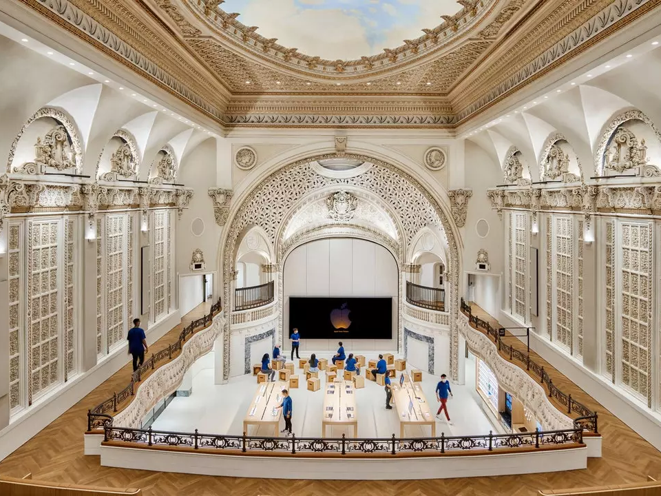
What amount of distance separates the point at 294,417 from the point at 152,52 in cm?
995

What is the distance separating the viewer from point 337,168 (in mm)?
18046

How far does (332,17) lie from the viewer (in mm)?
8376

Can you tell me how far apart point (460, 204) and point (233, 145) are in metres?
6.87

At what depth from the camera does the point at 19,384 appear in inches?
298

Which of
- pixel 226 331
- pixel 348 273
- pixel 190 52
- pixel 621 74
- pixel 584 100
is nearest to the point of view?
pixel 621 74

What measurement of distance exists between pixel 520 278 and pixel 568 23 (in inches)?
301

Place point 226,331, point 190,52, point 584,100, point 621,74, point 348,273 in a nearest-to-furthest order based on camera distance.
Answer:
1. point 621,74
2. point 584,100
3. point 190,52
4. point 226,331
5. point 348,273

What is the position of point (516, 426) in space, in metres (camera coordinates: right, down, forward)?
(4.70, 4.50, 12.26)

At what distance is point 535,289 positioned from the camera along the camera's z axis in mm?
12001

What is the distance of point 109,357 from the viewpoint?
10.4 meters

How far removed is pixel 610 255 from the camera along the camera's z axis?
28.7 feet

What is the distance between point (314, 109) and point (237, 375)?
29.2 feet

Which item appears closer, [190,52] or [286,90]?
[190,52]

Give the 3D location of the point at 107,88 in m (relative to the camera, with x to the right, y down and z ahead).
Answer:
(-3.70, -2.65, 8.18)

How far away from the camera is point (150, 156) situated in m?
11.6

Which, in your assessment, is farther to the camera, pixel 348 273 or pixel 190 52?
pixel 348 273

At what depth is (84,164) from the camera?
8936 mm

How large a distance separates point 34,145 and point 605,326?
1030cm

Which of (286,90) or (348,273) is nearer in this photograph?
(286,90)

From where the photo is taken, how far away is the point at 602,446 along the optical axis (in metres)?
7.53

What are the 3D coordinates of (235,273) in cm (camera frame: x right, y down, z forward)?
(-297, 81, 1528)

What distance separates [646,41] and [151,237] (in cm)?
1107
